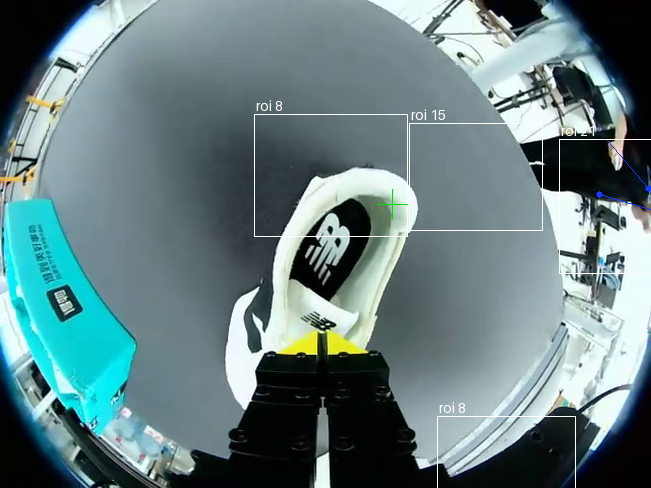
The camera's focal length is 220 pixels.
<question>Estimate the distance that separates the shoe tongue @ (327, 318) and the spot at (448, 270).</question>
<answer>20.1 cm</answer>
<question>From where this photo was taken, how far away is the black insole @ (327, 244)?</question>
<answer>18.5 cm</answer>
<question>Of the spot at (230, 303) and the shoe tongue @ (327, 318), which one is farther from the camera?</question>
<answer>The spot at (230, 303)</answer>
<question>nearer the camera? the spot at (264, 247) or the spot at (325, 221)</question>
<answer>The spot at (325, 221)</answer>
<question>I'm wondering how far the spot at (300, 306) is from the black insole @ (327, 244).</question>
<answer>6.5 cm</answer>
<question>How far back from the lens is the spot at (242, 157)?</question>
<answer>20.4 cm</answer>
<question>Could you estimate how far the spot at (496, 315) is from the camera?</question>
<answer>28.4 cm</answer>
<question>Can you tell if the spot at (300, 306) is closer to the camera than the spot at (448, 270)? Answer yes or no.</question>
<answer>Yes</answer>
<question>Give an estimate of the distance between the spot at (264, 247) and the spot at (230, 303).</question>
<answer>7.9 cm</answer>
